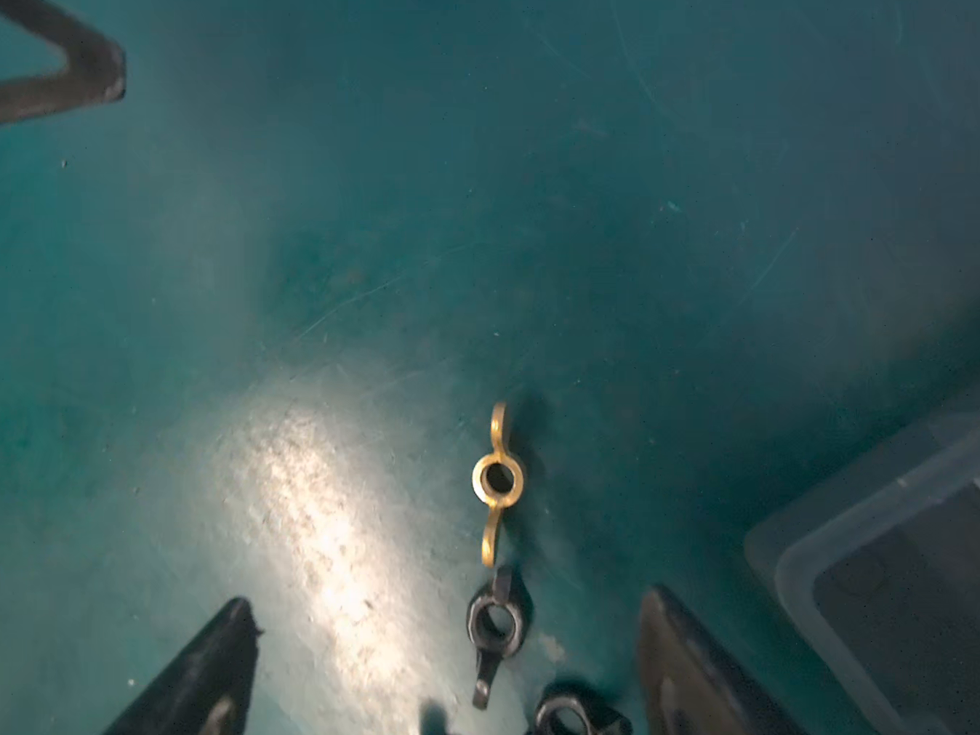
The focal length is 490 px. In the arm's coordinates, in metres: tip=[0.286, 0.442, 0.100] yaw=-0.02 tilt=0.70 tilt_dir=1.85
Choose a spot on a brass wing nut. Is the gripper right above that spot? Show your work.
Brass wing nut: at (496, 479)
Spot straight below the gripper: (494, 569)
Error right in the picture ≈ 0.001 m
Error up in the picture ≈ 0.028 m
Picture right, in the arm's axes = (cos(yaw), sin(yaw)) = (cos(-0.02), sin(-0.02)) = (1.000, -0.020)
Picture up, in the arm's axes = (-sin(yaw), cos(yaw)) = (0.020, 1.000)
Move = error right × picture right + error up × picture up = 0.001 × (1.000, -0.020) + 0.028 × (0.020, 1.000) = (0.002, 0.028) m
Goal = tip + move = (0.286, 0.442) + (0.002, 0.028) = (0.288, 0.470) m
Distance to move = √(0.002² + 0.028²) = 0.028 m
Lined up (within 0.02 m)? 0.028 ≥ 0.02, so no
